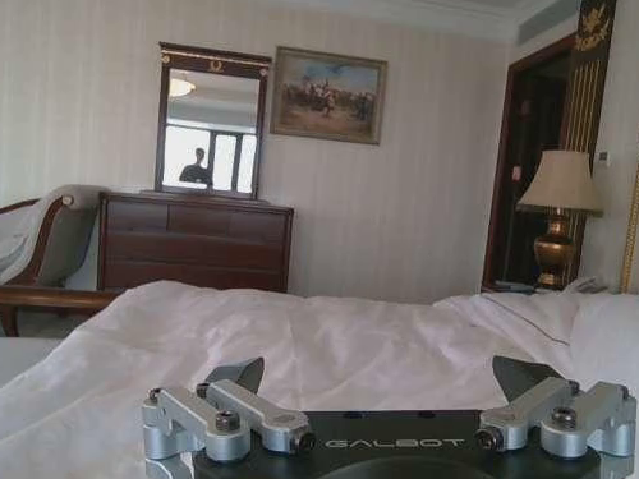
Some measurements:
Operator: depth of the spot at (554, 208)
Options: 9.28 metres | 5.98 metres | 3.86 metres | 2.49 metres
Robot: 2.49 metres
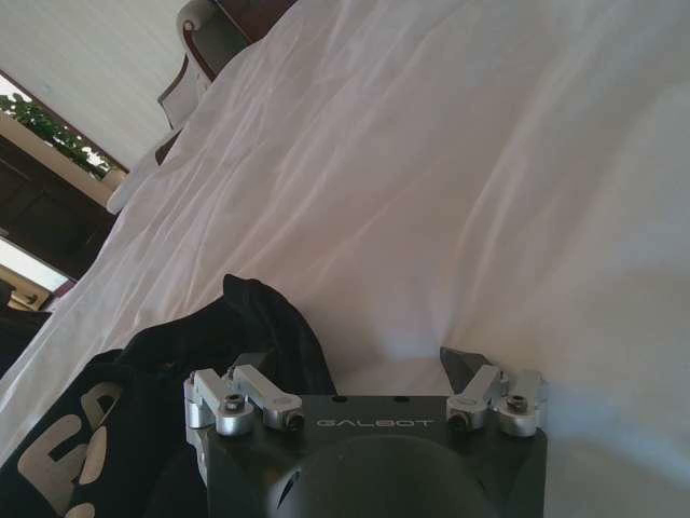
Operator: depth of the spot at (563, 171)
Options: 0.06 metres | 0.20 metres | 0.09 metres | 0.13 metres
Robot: 0.20 metres
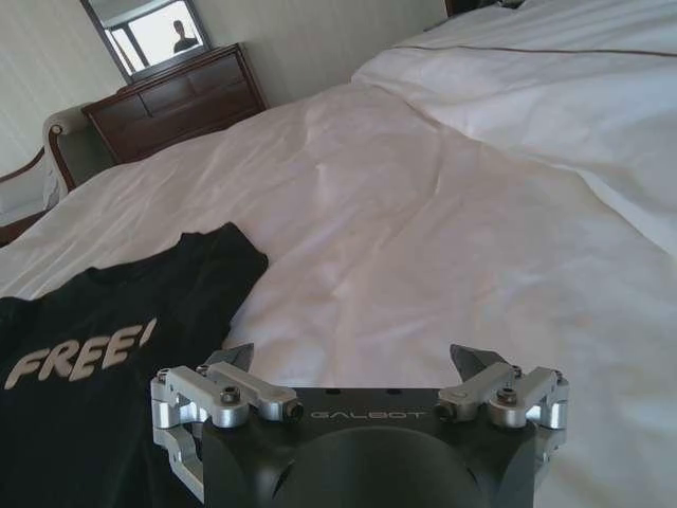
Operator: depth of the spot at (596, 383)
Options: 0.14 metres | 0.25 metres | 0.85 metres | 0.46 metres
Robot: 0.25 metres
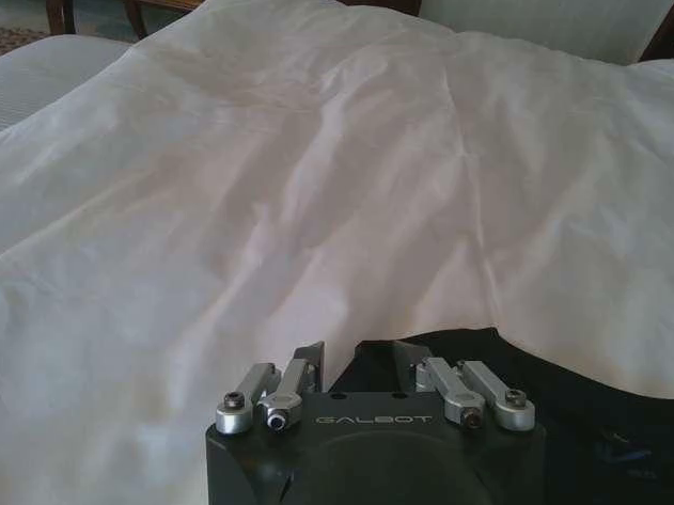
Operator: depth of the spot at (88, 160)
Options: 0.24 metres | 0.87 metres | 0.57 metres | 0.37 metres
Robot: 0.37 metres
